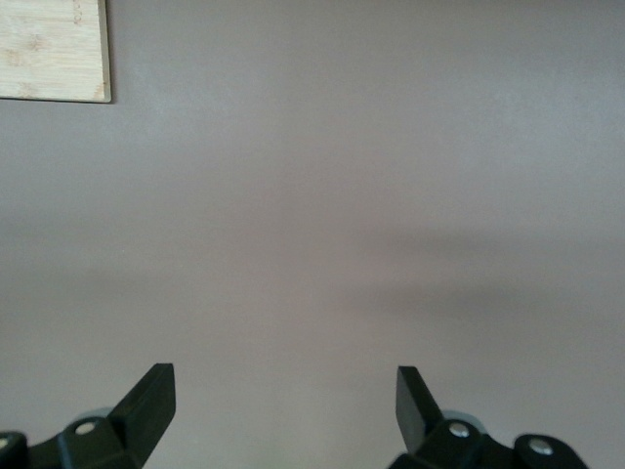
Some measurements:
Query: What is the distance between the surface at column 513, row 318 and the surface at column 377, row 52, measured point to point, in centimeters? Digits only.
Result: 42.5
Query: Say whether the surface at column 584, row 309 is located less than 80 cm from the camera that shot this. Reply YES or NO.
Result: YES.
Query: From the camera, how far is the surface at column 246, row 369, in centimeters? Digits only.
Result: 58.2
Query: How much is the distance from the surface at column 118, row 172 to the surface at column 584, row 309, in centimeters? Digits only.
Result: 70.0
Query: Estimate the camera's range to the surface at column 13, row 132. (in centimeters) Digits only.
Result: 50.3
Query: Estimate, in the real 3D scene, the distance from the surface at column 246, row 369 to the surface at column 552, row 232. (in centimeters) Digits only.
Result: 49.3
